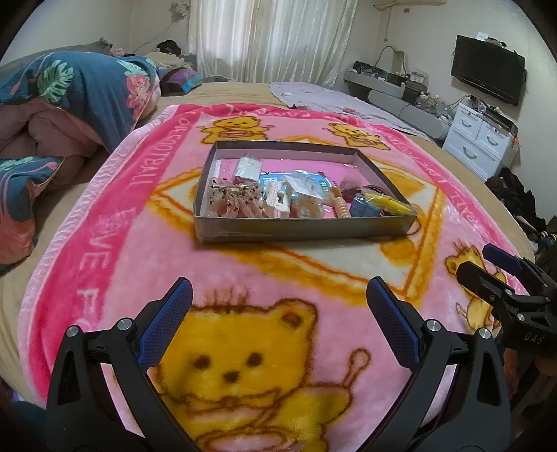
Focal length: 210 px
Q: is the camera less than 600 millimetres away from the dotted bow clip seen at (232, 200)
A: Yes
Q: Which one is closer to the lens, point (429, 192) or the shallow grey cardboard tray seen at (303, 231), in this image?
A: The shallow grey cardboard tray seen at (303, 231)
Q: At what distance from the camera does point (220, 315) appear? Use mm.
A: 173 millimetres
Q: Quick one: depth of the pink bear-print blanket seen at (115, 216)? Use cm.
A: 25.5 centimetres
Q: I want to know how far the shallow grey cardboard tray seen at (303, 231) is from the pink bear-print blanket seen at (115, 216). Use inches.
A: 10.8 inches
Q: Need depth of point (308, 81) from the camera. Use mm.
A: 2396 millimetres
